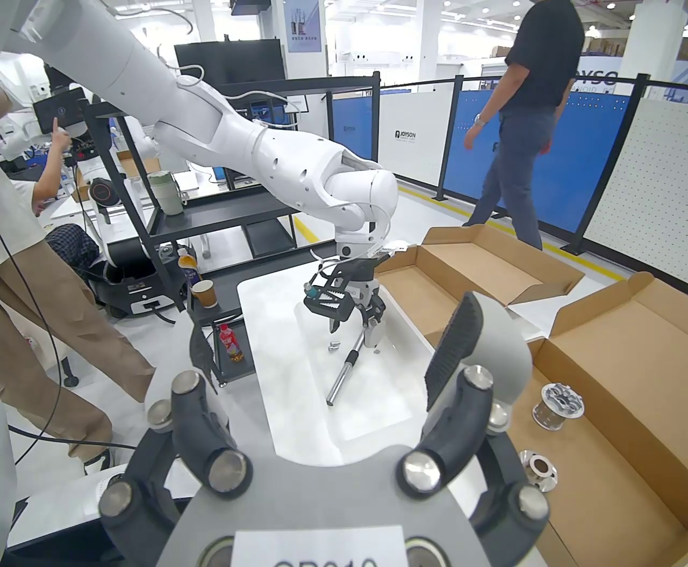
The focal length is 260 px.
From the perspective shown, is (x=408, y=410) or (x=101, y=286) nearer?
(x=408, y=410)

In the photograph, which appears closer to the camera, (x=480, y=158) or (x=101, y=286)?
(x=101, y=286)

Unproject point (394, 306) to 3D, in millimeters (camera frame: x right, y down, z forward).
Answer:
(119, 59, 523)

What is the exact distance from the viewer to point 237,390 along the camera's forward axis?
1.219m

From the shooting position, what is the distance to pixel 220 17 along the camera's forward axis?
3446 millimetres

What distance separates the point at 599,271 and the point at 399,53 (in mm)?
4437

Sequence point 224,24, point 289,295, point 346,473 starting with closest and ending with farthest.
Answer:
point 346,473 < point 289,295 < point 224,24

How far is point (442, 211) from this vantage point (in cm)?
270.9

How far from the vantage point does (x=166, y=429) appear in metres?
0.074

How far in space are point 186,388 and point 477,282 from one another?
26.06 inches

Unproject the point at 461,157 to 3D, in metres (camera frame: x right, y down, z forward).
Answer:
(1.295, -1.220, 2.561)

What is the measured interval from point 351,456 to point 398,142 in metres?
3.677

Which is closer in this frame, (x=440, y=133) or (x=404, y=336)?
(x=404, y=336)

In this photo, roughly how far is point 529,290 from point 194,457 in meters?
0.647

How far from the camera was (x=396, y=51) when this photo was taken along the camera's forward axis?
13.268 ft

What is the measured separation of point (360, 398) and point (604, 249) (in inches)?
89.76

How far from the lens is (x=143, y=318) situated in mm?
1685

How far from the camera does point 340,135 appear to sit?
3.965 metres

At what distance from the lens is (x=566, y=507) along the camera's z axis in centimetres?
29.4

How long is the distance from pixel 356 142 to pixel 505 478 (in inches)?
160.55

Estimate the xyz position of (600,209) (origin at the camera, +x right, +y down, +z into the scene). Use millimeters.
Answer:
(1839, -476, 1649)

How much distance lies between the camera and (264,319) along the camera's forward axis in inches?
23.73

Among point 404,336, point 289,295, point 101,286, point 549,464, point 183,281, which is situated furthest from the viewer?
point 101,286
